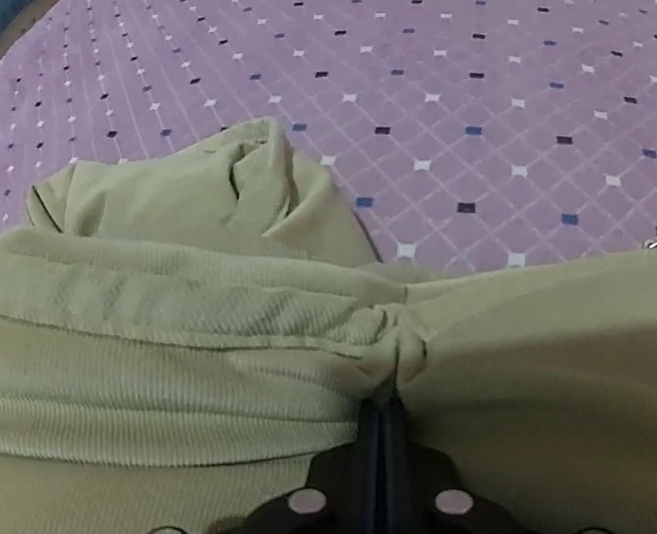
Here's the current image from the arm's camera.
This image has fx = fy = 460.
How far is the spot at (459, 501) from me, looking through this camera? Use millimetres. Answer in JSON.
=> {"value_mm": 72}
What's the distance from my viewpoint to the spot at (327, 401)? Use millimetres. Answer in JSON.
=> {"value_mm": 115}
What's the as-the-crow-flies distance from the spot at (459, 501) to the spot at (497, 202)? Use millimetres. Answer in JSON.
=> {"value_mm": 163}
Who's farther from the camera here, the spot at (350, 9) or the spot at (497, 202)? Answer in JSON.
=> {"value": "spot at (350, 9)"}
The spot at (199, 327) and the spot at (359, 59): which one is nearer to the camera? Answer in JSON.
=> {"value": "spot at (199, 327)"}
